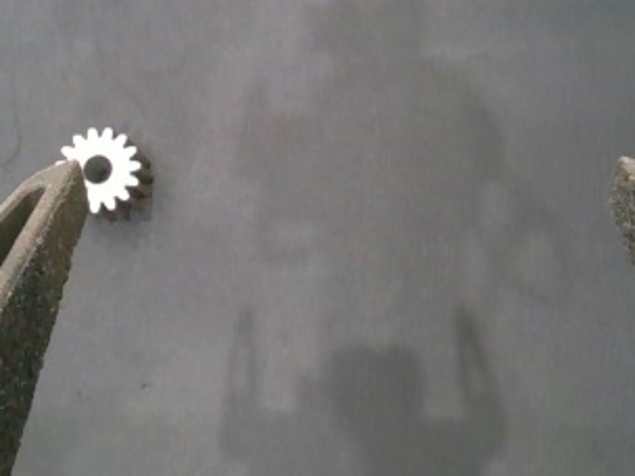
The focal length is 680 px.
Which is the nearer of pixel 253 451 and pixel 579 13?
pixel 253 451

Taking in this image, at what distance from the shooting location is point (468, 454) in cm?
32.5

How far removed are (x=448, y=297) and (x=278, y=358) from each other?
3.44 inches

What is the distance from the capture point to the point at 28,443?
330 millimetres

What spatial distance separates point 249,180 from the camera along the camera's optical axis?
34.5 cm

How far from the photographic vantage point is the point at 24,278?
0.312ft

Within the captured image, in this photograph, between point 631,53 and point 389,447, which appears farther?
point 631,53

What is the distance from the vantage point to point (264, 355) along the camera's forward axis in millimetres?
333

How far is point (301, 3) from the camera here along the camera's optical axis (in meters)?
0.357

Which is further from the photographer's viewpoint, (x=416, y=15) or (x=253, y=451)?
(x=416, y=15)

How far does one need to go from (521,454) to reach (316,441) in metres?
0.095

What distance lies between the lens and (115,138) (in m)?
0.353

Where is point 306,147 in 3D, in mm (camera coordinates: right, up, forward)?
(-6, 47, 347)

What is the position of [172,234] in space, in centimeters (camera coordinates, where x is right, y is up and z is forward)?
(-7.4, 0.2, 34.3)

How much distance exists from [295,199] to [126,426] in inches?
5.49

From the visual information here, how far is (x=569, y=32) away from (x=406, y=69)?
0.086m

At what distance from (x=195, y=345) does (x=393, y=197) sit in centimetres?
12.3

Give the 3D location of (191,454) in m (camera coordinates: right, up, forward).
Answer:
(-0.061, -0.104, 0.328)

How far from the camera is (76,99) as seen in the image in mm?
353

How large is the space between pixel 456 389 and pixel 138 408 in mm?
154

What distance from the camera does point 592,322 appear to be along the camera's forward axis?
0.332 meters
